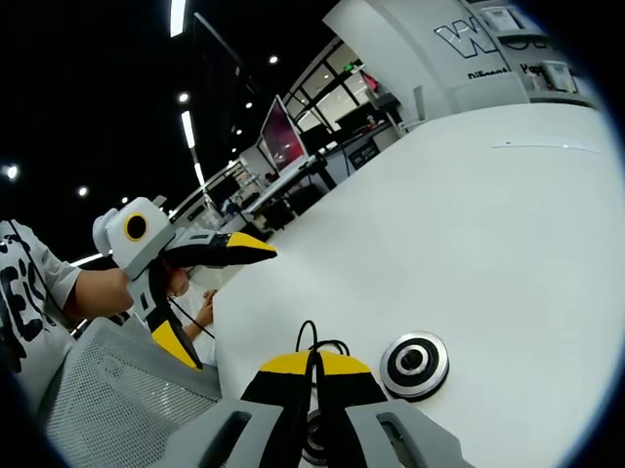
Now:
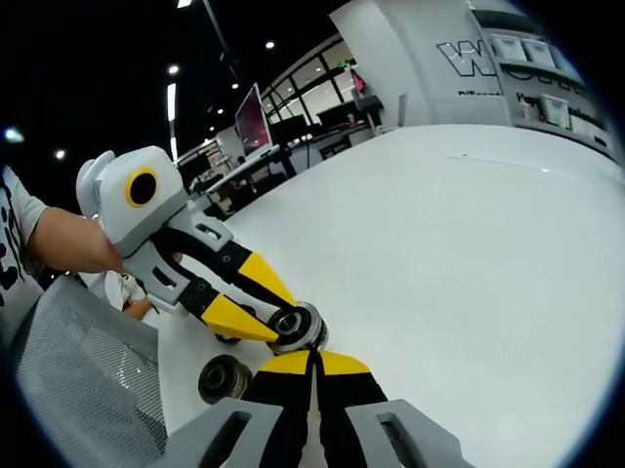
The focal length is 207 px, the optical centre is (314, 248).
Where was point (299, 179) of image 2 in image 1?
[342, 189]
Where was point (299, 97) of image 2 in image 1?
[314, 106]
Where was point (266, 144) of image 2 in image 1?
[300, 156]
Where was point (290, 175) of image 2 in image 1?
[330, 186]
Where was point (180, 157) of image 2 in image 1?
[207, 181]
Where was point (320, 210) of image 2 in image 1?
[383, 219]
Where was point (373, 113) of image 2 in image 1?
[392, 111]
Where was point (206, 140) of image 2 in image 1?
[230, 162]
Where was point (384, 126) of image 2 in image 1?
[405, 122]
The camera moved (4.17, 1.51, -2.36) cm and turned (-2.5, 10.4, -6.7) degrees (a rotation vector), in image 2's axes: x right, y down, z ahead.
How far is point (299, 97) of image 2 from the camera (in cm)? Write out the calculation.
Match in image 1: (314, 106)
Lens distortion: too large to triangulate
Estimated depth ≈ 323.8 cm
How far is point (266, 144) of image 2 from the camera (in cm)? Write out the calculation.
Match in image 1: (300, 156)
Lens distortion: too large to triangulate
Estimated depth ≈ 58.9 cm
